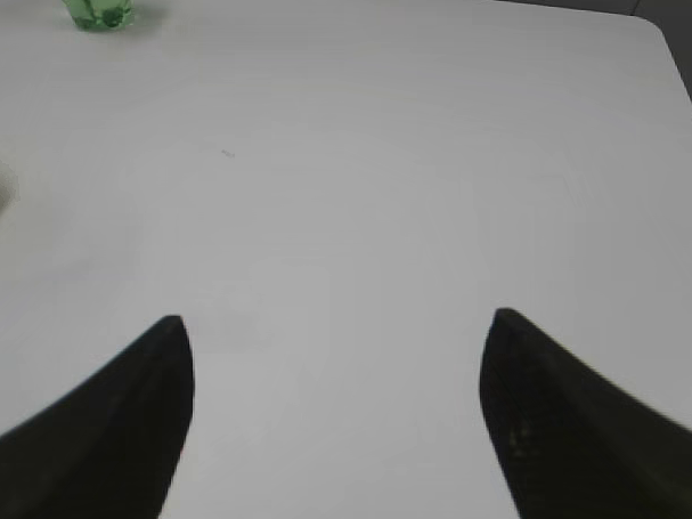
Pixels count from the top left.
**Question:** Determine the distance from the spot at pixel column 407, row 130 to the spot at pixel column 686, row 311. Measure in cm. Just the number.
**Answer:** 24.7

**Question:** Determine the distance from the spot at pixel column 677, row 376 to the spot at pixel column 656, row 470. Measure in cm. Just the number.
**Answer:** 33.3

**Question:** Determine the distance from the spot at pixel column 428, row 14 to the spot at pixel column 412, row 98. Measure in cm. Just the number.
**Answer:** 14.4

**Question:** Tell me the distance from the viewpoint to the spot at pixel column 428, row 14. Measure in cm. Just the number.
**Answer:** 58.4

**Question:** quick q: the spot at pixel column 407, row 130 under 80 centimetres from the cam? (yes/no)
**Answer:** Yes.

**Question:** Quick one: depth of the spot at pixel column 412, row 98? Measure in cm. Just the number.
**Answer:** 50.0

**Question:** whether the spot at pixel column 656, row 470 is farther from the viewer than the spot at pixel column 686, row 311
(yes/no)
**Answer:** No.

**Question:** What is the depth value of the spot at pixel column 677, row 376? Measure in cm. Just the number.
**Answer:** 35.0

